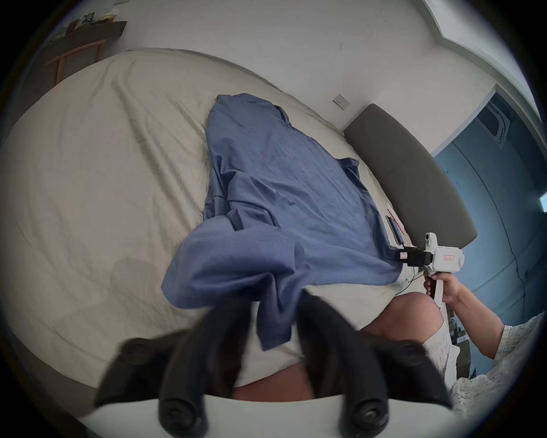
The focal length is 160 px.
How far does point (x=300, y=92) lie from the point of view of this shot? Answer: 1082 millimetres
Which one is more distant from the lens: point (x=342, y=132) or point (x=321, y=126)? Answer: point (x=342, y=132)
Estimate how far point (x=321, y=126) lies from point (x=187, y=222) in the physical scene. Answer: 1044 millimetres
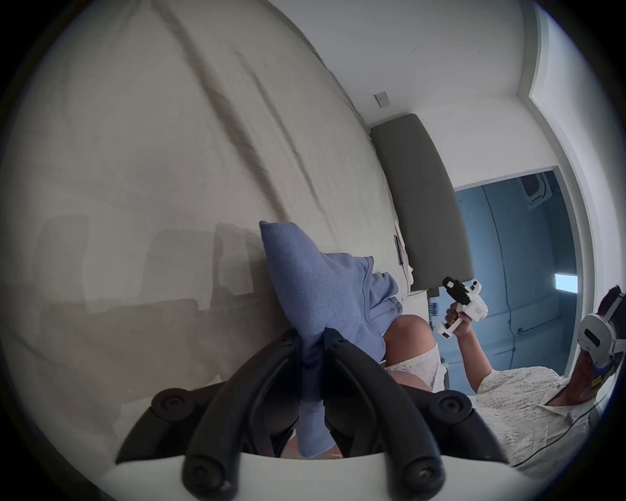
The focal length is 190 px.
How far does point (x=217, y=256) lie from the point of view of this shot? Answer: 122 millimetres
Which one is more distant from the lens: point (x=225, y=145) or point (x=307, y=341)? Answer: point (x=225, y=145)
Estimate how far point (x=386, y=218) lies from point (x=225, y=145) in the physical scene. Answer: 785 millimetres
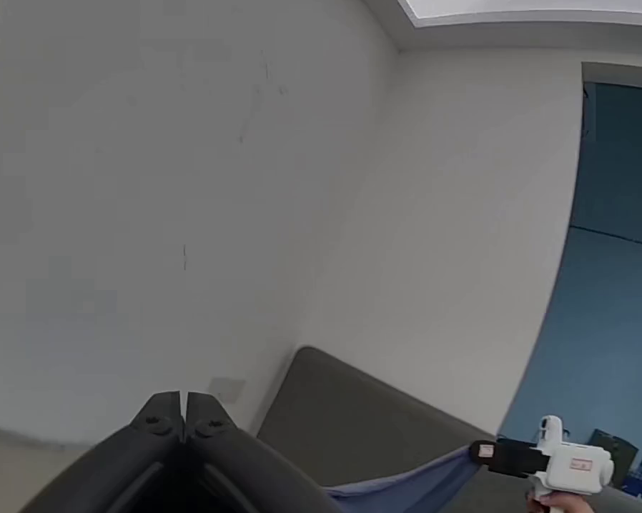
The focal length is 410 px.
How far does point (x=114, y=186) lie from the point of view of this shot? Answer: 868 millimetres
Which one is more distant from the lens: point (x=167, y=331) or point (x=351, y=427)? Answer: point (x=351, y=427)
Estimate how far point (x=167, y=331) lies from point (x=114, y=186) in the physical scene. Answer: 459 millimetres
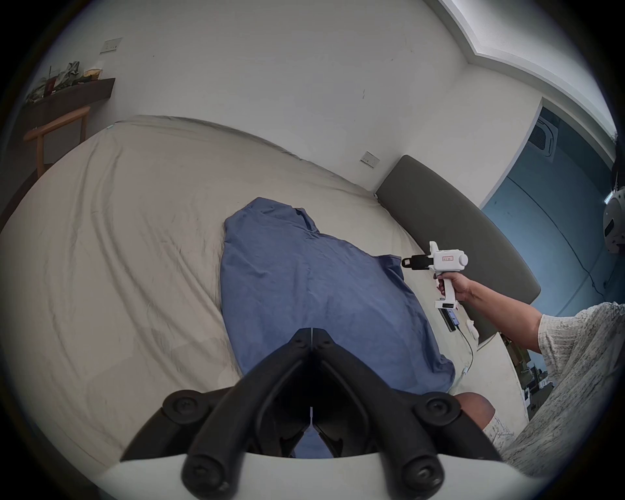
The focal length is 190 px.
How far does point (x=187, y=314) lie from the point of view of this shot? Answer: 216 millimetres
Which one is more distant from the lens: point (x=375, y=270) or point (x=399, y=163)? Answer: point (x=399, y=163)
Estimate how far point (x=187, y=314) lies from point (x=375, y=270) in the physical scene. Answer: 542 millimetres
